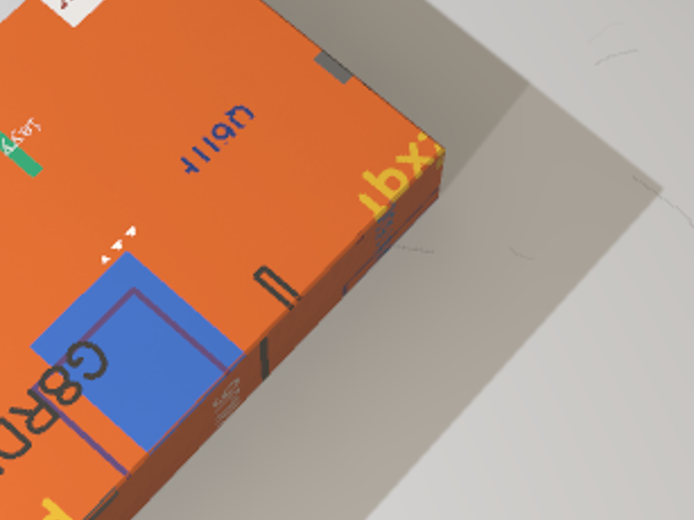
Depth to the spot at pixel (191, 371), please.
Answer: 0.463 metres
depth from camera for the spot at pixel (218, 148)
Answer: 0.484 metres
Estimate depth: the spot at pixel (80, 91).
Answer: 0.489 metres
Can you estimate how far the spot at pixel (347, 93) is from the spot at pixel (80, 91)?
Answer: 0.066 metres
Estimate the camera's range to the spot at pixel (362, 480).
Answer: 0.489 metres
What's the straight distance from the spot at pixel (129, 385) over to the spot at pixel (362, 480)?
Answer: 0.065 metres
